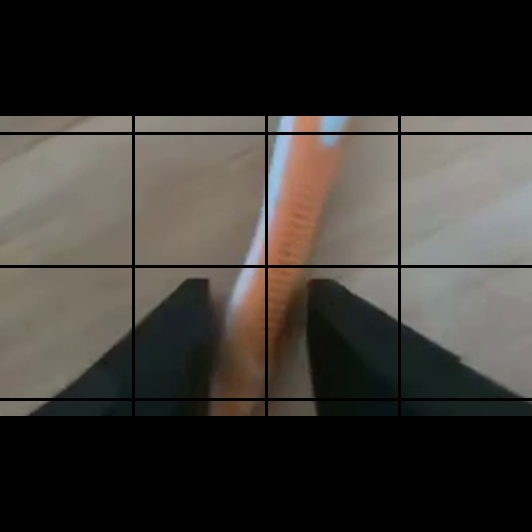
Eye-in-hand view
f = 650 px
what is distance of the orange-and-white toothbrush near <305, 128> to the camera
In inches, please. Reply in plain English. The orange-and-white toothbrush near <305, 128> is at a depth of 4.1 inches.
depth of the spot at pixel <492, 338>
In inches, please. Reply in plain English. From the viewpoint of this photo, the spot at pixel <492, 338> is 4.4 inches away.
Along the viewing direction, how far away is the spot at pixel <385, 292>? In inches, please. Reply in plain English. Measured from the camera, the spot at pixel <385, 292> is 4.3 inches away.
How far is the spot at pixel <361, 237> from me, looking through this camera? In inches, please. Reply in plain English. The z-distance from the camera to the spot at pixel <361, 237> is 4.3 inches.
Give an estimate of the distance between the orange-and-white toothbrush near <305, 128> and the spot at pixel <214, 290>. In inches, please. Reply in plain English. The actual distance between the orange-and-white toothbrush near <305, 128> and the spot at pixel <214, 290> is close to 1.2 inches.
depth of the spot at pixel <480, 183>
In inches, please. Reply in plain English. The distance between the lens and the spot at pixel <480, 183> is 4.3 inches.
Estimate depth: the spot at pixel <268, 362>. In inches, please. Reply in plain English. The spot at pixel <268, 362> is at a depth of 4.3 inches.
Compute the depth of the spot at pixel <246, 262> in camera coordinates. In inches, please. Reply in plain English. From where the picture was taken, the spot at pixel <246, 262> is about 4.3 inches away.
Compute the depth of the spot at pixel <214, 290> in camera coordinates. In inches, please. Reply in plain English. The spot at pixel <214, 290> lies at roughly 4.3 inches from the camera.
